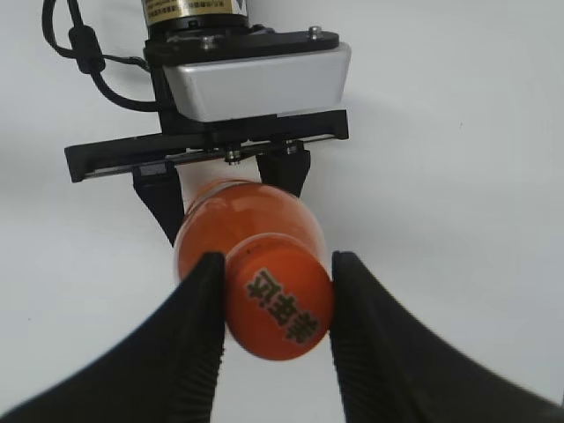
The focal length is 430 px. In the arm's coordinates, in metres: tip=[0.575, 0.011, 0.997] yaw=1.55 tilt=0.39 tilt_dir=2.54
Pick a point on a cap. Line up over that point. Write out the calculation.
Cap: at (279, 305)
Going straight down, the gripper lands at: (280, 285)
Offset right in the image ≈ -0.004 m
Offset up in the image ≈ 0.001 m
Image right, in the arm's axes = (cos(yaw), sin(yaw)) = (cos(1.55), sin(1.55)) = (0.021, 1.000)
Image up, in the arm's axes = (-sin(yaw), cos(yaw)) = (-1.000, 0.021)
Move = offset right × image right + offset up × image up = -0.004 × (0.021, 1.000) + 0.001 × (-1.000, 0.021) = (-0.001, -0.004) m
New position = tip + move = (0.575, 0.011) + (-0.001, -0.004) = (0.574, 0.007) m
Length of the move = √((-0.001)² + (-0.004)²) = 0.004 m
Lined up before moving (within 0.02 m)? 0.004 < 0.02, so yes
